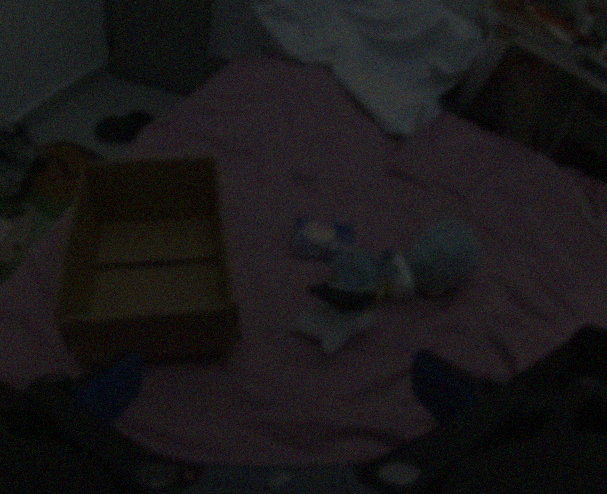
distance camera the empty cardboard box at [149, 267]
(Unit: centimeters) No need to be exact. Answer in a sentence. From where the picture was taken, the empty cardboard box at [149, 267] is about 42 centimetres away.
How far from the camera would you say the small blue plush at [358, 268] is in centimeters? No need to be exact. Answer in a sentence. The small blue plush at [358, 268] lies at roughly 40 centimetres from the camera.
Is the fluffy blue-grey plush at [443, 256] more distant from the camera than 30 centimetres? yes
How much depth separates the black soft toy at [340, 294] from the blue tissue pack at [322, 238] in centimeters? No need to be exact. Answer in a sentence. The additional distance from the camera to the blue tissue pack at [322, 238], beyond the black soft toy at [340, 294], is 10 centimetres.
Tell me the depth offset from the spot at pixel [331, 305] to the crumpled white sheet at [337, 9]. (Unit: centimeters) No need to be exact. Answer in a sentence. The range offset of the crumpled white sheet at [337, 9] beyond the spot at pixel [331, 305] is 45 centimetres.
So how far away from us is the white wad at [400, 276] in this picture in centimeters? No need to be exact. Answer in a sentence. In camera coordinates, the white wad at [400, 276] has a depth of 41 centimetres.
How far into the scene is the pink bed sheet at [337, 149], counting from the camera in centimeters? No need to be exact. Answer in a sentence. The camera is separated from the pink bed sheet at [337, 149] by 61 centimetres.
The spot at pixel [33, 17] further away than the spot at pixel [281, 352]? yes
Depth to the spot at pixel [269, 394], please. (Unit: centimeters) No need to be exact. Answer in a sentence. In camera coordinates, the spot at pixel [269, 394] has a depth of 35 centimetres.
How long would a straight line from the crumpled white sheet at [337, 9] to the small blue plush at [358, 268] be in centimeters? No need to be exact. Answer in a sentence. distance from the crumpled white sheet at [337, 9] to the small blue plush at [358, 268] is roughly 71 centimetres
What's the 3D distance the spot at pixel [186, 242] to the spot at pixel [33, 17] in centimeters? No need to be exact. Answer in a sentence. The distance separating the spot at pixel [186, 242] and the spot at pixel [33, 17] is roughly 121 centimetres.
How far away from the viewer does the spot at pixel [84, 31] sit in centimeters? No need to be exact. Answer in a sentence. In this image, the depth of the spot at pixel [84, 31] is roughly 128 centimetres.
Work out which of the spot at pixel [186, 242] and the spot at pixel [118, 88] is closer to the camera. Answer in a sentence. Between the spot at pixel [186, 242] and the spot at pixel [118, 88], the one more in the foreground is the spot at pixel [186, 242].
